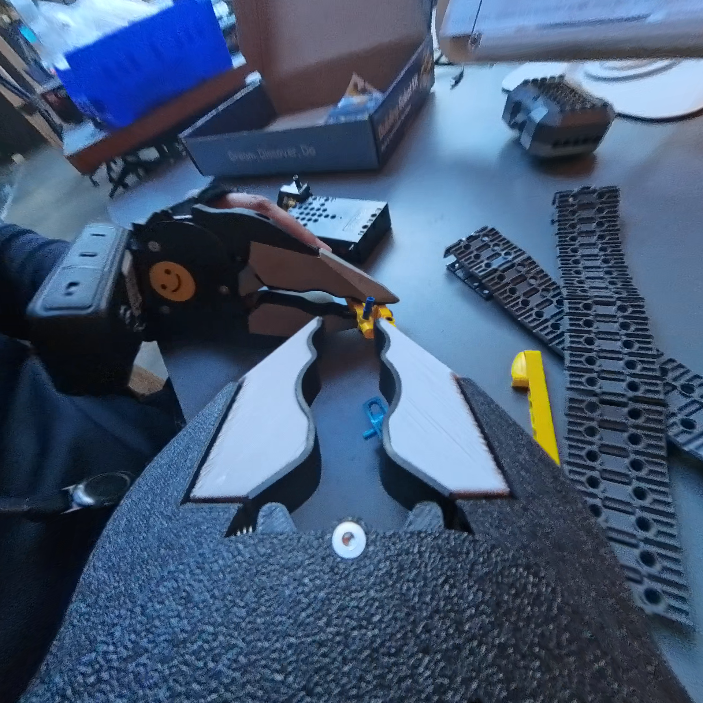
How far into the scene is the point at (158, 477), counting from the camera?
approx. 66 mm
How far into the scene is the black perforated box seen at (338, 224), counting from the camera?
approx. 273 mm
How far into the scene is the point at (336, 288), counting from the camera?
approx. 191 mm
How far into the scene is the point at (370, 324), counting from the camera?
approx. 184 mm
